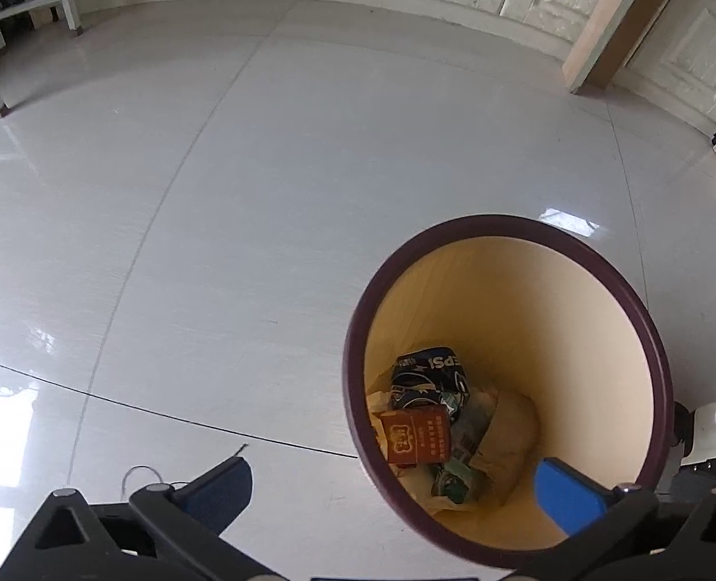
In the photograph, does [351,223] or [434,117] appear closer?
[351,223]

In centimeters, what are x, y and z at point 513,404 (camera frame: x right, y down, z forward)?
(16.2, 11.7, 41.7)

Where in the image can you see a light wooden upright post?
(602, 15)

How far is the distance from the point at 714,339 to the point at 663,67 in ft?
2.297

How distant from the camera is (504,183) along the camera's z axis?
2.164ft

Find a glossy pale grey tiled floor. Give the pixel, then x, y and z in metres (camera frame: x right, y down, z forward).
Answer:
(233,182), at (-0.185, -0.165, 0.613)

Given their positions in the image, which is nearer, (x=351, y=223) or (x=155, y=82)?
(x=351, y=223)

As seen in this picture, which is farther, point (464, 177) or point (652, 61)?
point (652, 61)

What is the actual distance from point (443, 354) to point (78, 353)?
0.467 metres

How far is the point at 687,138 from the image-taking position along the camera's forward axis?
0.850 m

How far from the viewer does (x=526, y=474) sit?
37.7cm

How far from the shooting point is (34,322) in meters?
0.493

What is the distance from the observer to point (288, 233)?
57.8cm

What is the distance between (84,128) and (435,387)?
0.774 meters

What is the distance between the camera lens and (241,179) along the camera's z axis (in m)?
0.615

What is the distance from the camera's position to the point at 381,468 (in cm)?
22.4

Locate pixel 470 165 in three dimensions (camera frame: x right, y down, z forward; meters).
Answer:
(0.178, -0.210, 0.669)

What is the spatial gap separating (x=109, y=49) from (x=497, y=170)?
91.5cm

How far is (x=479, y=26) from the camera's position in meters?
0.878
